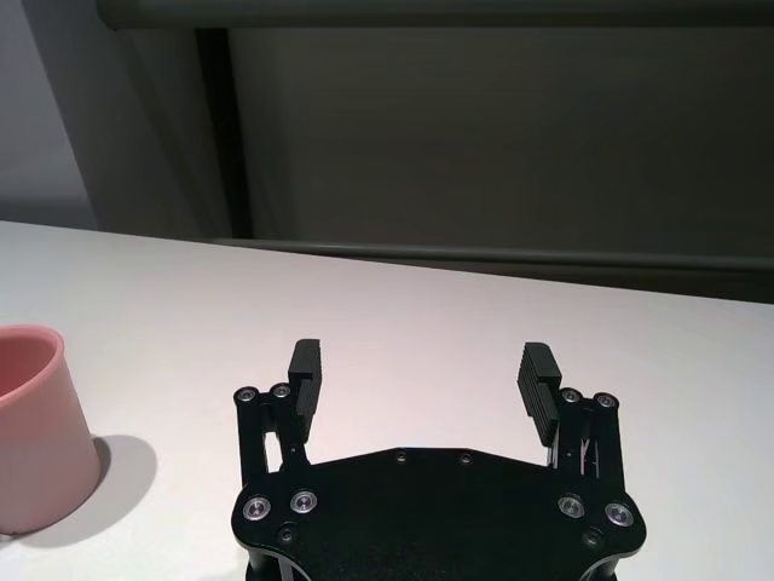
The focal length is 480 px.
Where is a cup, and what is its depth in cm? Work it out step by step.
Pixel: (50, 462)
Endpoints: (50, 329), (50, 523)
Span in pixels = 523 - 329 = 194 px
Actual span ≈ 9.3 cm
Distance from the camera = focal length · actual span / span in pixels = 480 · 9.3 / 194 = 23.0 cm
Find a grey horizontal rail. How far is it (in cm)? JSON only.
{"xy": [662, 259], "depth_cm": 71.1}
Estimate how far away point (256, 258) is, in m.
0.48
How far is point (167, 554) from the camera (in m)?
0.21
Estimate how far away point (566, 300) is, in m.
0.41
